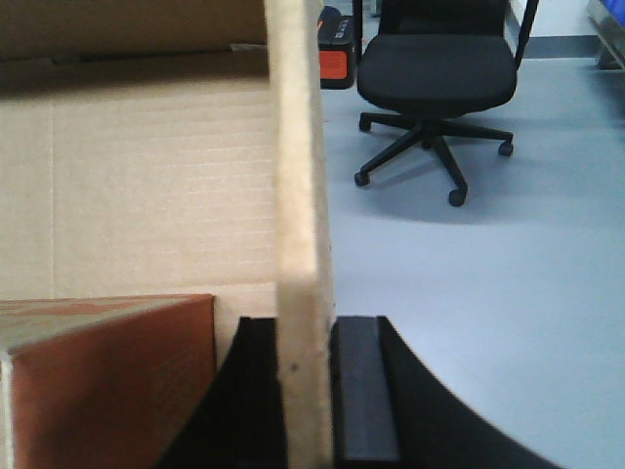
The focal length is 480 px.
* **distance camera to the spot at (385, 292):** 123.2 cm
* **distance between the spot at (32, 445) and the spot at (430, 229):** 124.5 cm
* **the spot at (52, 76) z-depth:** 28.9 cm
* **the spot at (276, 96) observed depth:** 9.7 cm
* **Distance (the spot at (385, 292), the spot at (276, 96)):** 117.1 cm
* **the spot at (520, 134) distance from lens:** 157.9 cm
